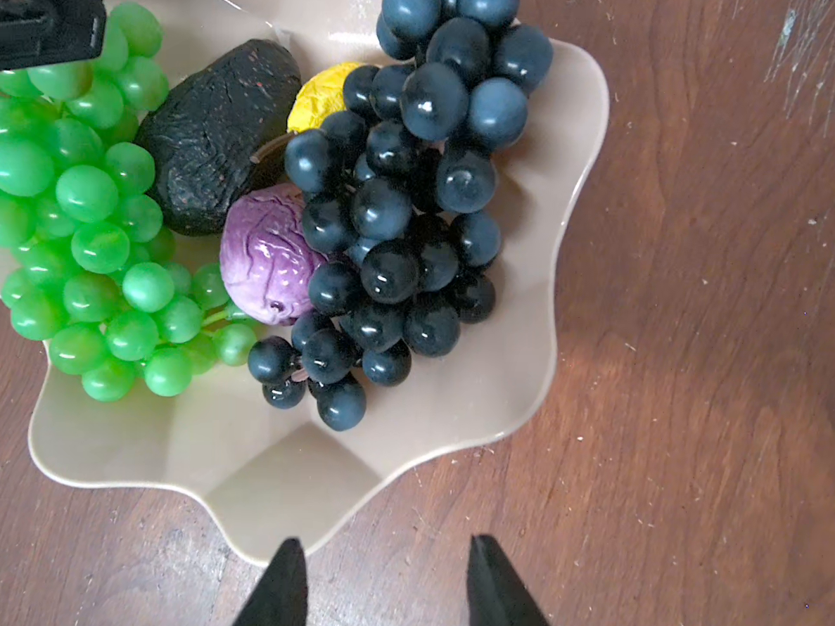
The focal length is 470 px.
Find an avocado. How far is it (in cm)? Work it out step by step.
Location: (215, 138)
Opposite edges: (155, 198), (298, 67)
Apparent size = sqrt((298 - 155)**2 + (198 - 67)**2) = 194 px
Actual size ~ 8.1 cm
Depth = focal length * actual size / apparent size = 470 * 8.1 / 194 = 19.6 cm
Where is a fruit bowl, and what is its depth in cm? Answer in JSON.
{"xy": [470, 409], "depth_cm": 15.9}
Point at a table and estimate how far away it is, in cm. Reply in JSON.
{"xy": [764, 321], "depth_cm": 19.6}
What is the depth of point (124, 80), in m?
0.181
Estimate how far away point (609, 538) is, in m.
0.198
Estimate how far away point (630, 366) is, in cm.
20.4
